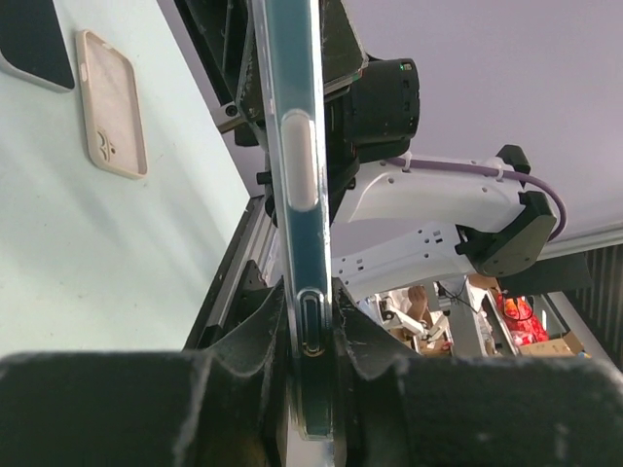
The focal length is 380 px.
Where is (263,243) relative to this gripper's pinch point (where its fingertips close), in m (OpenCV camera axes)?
(-0.100, -0.003, 0.601)

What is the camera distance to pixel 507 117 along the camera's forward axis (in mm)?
719

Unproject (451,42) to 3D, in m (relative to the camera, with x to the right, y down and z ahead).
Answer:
(0.238, -0.339, 0.658)

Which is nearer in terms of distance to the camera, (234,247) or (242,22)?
(242,22)

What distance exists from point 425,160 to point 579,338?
5.490 metres

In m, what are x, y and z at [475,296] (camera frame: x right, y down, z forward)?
(0.464, 0.173, 1.094)

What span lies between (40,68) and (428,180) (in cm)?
35.3

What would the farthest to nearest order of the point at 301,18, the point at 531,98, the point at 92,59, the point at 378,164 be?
the point at 531,98 > the point at 92,59 > the point at 378,164 > the point at 301,18

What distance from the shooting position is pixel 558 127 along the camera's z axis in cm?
72.6

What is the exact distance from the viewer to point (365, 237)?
0.878 meters

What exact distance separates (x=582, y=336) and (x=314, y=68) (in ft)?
18.928

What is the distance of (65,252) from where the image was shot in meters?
0.315

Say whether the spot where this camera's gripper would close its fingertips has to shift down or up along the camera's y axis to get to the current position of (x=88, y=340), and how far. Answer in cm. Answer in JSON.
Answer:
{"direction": "down", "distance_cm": 7.0}

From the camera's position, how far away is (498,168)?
1.196 ft

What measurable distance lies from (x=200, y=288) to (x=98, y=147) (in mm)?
215

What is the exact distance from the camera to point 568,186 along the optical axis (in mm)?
791

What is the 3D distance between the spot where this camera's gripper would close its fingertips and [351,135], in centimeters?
15.1

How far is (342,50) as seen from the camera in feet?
0.464

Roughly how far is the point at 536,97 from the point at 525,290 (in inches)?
22.25

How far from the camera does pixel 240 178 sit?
0.737m

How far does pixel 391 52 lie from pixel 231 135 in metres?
0.335

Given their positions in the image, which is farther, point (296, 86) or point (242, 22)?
point (242, 22)

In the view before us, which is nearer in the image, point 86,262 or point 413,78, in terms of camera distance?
point 413,78

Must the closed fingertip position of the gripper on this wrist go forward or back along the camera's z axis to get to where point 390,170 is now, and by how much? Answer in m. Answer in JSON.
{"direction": "forward", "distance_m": 0.182}

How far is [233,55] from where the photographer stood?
0.541 ft

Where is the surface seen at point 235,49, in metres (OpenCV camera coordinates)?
(-0.035, -0.081, 0.163)

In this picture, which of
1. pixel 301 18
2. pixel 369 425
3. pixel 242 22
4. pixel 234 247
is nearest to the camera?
pixel 369 425
